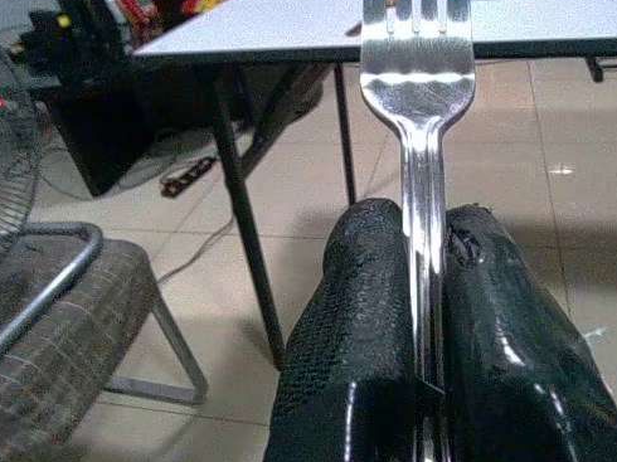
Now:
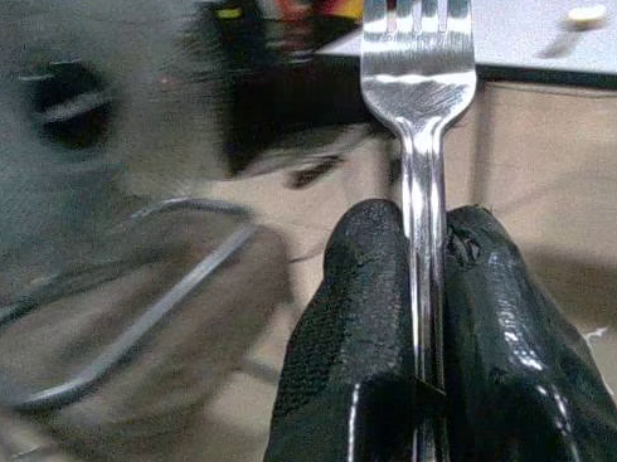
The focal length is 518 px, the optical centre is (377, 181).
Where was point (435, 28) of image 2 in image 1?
moved
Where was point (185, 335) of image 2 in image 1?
[27, 369]
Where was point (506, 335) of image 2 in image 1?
on the gripper
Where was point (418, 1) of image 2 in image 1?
moved
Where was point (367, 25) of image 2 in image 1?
moved
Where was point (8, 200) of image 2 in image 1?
out of view
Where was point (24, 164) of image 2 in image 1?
out of view
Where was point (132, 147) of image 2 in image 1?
out of view
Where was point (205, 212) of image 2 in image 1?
[47, 236]
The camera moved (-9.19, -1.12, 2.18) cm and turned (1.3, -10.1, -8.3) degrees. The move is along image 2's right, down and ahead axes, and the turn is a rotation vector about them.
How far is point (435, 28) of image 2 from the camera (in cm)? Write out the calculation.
Same point in image 1: it moved, so can't triangulate
Estimated depth: about 12.2 cm
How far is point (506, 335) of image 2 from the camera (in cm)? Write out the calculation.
Same point in image 1: it moves with the camera, so can't triangulate
Estimated depth: about 6.0 cm
